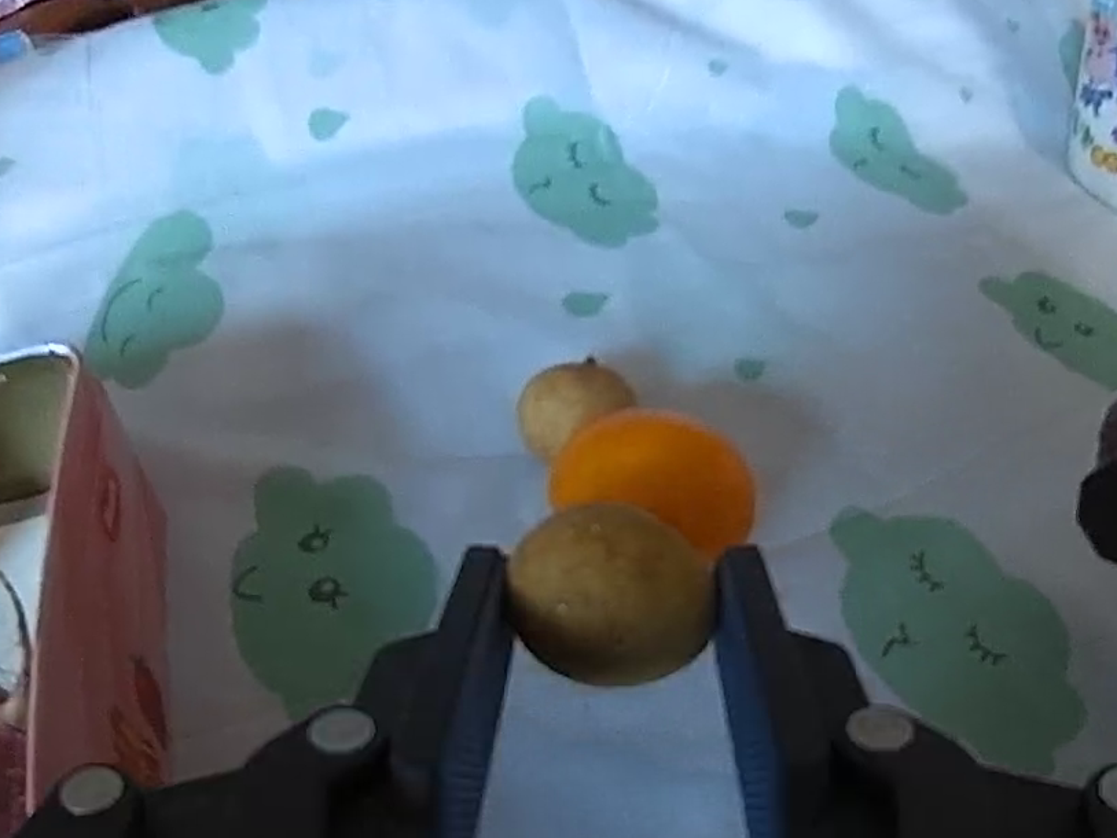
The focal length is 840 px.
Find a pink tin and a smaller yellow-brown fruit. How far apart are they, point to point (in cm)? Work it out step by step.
Pink tin: at (100, 522), depth ≈ 13.2 cm
Smaller yellow-brown fruit: at (574, 401), depth ≈ 17.9 cm
Gap in the image plane ≈ 8.9 cm
Depth gap = 17.9 - 13.2 = 4.7 cm
Straight-line distance = √(gap in the image plane² + depth gap²) = √(8.9² + 4.7²) = 10.1 cm
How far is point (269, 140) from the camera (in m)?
0.258
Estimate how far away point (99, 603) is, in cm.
12.1
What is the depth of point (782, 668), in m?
0.089
